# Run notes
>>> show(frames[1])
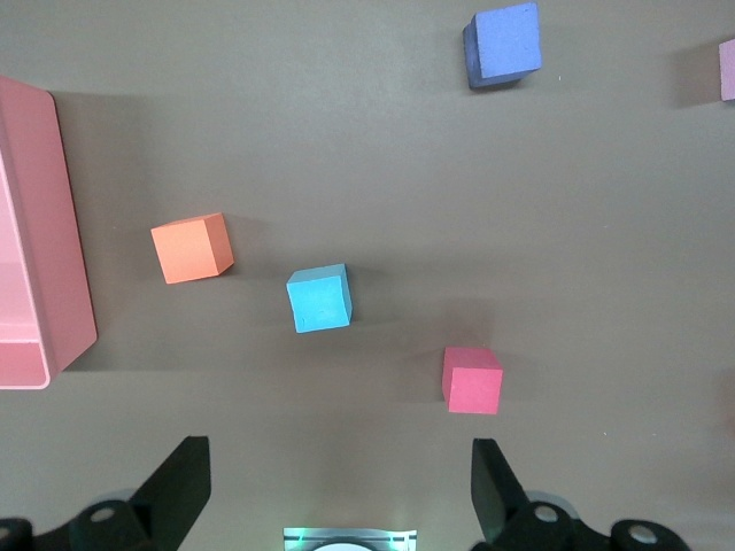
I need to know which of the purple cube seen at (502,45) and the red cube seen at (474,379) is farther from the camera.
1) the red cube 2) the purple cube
1
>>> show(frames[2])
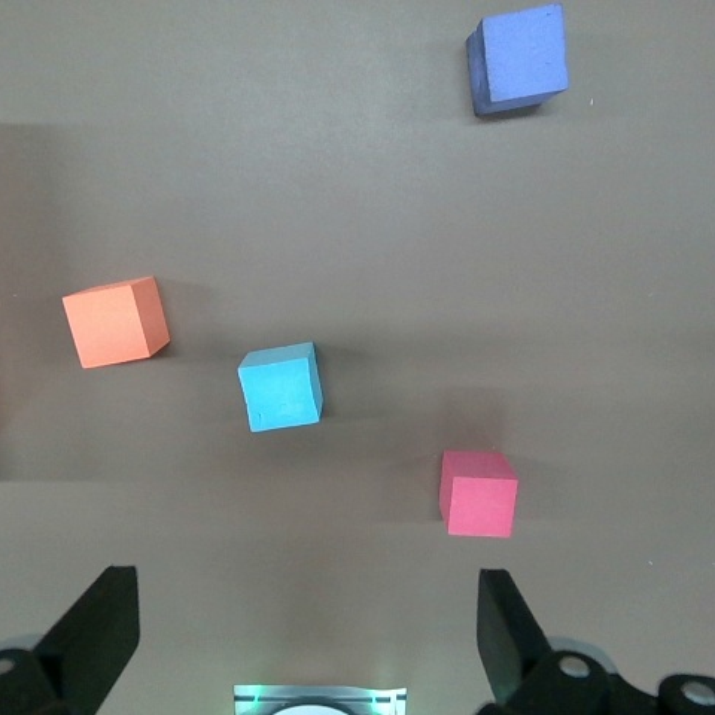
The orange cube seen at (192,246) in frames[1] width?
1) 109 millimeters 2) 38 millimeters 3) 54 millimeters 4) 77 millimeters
4
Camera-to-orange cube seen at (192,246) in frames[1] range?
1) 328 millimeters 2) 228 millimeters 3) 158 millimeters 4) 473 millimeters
4
